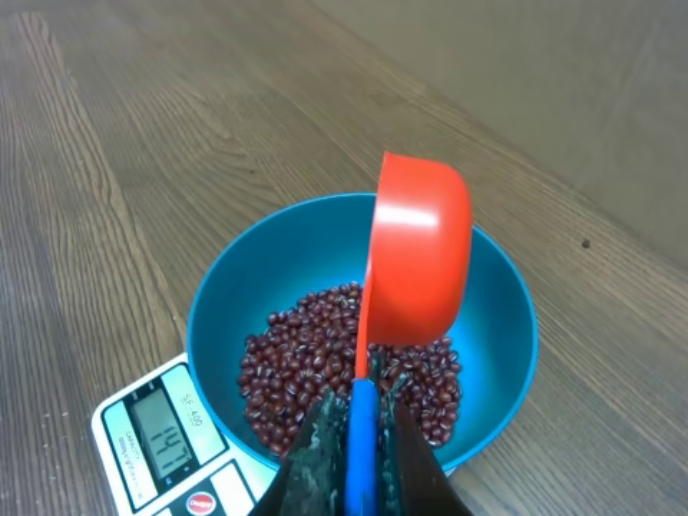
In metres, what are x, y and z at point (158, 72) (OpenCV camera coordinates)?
(-0.240, -0.242, 0.620)

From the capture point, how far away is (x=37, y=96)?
0.58m

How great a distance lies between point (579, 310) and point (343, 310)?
193 millimetres

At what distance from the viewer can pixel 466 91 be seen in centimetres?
53.4

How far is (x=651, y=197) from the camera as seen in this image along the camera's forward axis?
37.9 cm

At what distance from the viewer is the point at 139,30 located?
71.4cm

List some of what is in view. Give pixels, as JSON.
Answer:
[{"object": "red scoop", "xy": [416, 258]}]

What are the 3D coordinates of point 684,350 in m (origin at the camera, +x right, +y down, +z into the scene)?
(0.251, 0.068, 0.324)

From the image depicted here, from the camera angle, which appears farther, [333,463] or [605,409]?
[605,409]

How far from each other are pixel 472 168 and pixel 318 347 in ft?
0.96

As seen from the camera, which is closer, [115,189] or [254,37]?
[115,189]

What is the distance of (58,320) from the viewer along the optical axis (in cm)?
35.5

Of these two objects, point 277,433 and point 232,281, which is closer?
point 277,433

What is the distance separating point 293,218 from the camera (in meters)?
0.28

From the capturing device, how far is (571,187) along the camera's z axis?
450mm

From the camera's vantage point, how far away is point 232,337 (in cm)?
26.1

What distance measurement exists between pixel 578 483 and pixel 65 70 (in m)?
0.72

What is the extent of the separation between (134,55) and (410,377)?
0.62 meters
